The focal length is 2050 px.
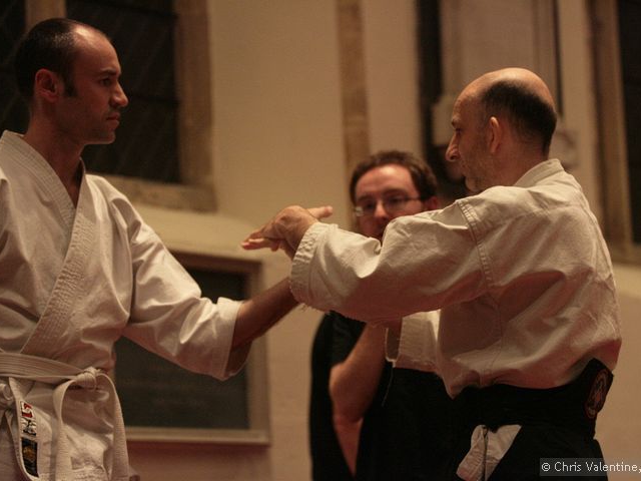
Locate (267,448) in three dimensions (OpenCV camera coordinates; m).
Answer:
(-0.23, 0.92, 9.09)

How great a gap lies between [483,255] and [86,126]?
4.30 ft

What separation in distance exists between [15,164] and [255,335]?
0.83 meters

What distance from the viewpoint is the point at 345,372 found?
613cm

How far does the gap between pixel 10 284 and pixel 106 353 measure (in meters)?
0.37

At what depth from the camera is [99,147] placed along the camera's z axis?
9.44 m

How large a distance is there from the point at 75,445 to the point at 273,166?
5.03m

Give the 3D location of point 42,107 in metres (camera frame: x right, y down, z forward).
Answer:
(-0.73, -0.35, 5.36)

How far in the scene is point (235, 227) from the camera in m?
9.63

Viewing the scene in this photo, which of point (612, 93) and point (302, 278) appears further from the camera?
point (612, 93)

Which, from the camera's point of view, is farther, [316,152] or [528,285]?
[316,152]

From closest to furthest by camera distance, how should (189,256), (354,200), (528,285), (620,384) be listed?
1. (528,285)
2. (354,200)
3. (189,256)
4. (620,384)

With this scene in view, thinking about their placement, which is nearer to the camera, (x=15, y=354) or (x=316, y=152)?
(x=15, y=354)

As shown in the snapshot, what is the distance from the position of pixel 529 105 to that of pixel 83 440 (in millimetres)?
1351

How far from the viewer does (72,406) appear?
504 centimetres

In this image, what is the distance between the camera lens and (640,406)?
11.6m

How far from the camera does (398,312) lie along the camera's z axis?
4.64 meters

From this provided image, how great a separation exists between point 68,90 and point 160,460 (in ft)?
10.8

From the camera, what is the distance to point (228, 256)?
29.8 ft

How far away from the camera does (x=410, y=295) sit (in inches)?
180

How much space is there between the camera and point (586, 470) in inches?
179

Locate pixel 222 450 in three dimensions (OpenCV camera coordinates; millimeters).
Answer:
(-419, 901, 8803)

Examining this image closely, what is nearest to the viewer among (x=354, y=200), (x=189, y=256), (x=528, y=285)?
(x=528, y=285)
